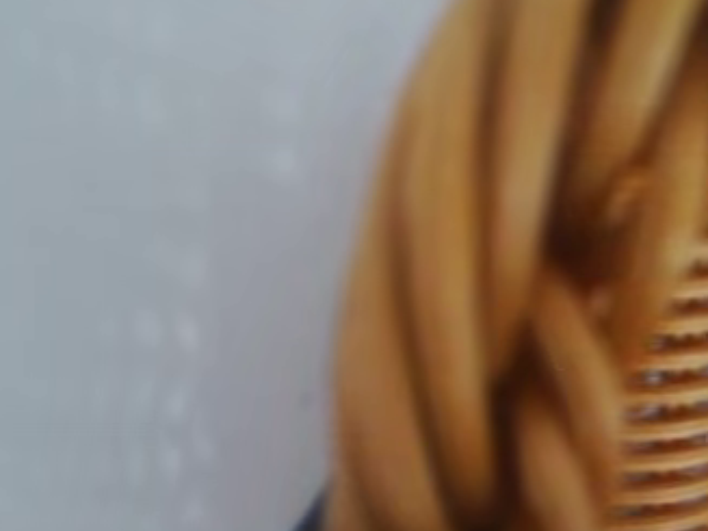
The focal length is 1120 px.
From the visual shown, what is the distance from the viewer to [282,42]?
0.152 metres

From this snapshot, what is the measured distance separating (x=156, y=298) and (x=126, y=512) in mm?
35

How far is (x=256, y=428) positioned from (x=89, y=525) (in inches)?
1.14

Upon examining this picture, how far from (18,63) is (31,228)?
22 millimetres

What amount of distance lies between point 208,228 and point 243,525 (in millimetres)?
49

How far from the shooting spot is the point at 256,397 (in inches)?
6.66

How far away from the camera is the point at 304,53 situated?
0.501ft

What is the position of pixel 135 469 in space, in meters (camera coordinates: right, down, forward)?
(-0.033, 0.031, 0.170)

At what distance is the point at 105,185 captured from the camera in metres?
0.154

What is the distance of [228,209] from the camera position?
0.159 m

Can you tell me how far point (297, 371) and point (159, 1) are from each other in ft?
0.186

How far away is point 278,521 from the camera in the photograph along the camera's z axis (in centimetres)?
17.7

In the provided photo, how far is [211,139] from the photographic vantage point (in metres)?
0.155

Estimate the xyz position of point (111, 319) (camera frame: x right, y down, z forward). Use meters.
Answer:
(-0.034, 0.008, 0.161)

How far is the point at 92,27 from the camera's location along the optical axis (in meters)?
0.147

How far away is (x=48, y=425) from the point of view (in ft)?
0.541

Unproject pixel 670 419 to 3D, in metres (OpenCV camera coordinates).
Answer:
(0.045, 0.022, 0.156)
